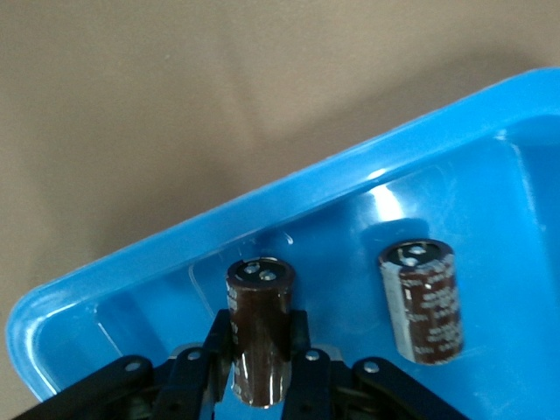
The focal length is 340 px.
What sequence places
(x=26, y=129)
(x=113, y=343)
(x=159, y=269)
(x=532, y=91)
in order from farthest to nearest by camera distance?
(x=113, y=343)
(x=26, y=129)
(x=159, y=269)
(x=532, y=91)

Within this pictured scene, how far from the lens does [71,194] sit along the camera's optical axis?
0.158 meters

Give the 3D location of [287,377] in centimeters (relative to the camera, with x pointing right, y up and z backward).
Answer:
(0.2, -7.1, -14.7)

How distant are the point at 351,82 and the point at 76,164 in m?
0.127

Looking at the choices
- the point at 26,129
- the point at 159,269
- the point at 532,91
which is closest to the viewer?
the point at 532,91

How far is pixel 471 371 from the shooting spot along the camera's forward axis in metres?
0.175

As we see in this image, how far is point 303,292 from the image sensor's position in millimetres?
165

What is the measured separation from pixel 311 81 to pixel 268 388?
12.9 centimetres

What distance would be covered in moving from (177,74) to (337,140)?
2.84 inches

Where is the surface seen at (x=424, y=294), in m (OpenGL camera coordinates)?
(0.055, -0.031, -0.131)

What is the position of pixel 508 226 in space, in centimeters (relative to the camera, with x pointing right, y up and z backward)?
(10.1, -0.6, -15.0)

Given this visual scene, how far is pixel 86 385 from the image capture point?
10.0 cm

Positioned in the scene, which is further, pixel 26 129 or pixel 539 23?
pixel 26 129

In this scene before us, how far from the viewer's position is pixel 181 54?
0.451ft

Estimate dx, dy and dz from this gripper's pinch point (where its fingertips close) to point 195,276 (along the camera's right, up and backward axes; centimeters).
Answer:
(-3.2, 3.2, -0.1)

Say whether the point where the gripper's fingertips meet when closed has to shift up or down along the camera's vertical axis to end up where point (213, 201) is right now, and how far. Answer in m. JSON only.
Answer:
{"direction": "up", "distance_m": 0.068}

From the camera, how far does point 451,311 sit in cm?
13.5

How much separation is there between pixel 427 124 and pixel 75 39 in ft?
0.461

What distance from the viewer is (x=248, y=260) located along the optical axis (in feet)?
0.499

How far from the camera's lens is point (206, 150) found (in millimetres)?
149

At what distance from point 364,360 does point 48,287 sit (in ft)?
0.409

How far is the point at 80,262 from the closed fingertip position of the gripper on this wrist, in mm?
98

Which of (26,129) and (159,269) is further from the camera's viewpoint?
(26,129)

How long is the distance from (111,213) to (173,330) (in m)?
0.067

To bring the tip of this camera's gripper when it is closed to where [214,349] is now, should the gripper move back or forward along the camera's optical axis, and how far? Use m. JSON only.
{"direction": "back", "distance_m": 0.040}

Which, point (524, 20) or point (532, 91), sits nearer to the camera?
point (532, 91)

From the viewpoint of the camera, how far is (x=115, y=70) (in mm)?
140
